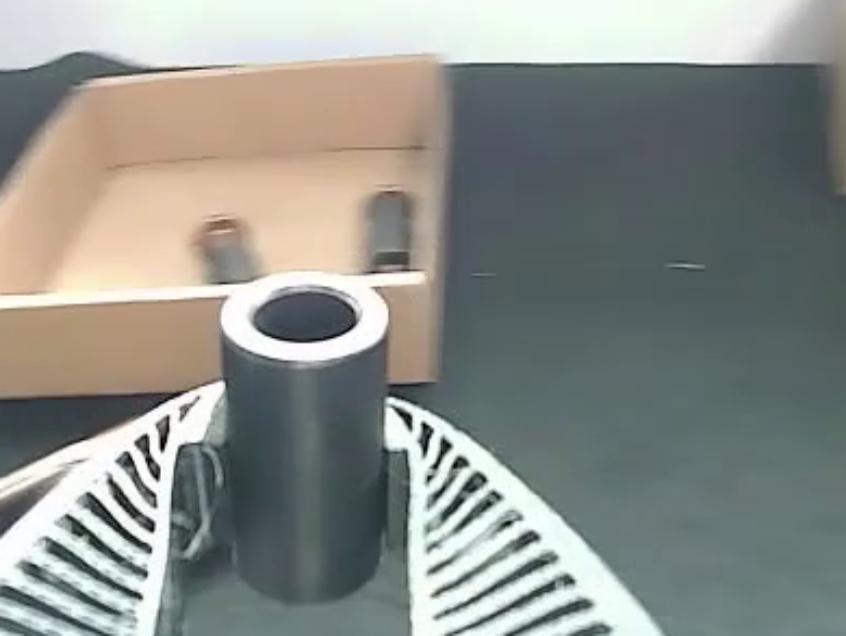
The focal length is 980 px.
Can you estimate how long the black sleeve is?

~42 mm

how wide the black sleeve is?

~19 mm

Camera-to-black sleeve range?

~116 mm

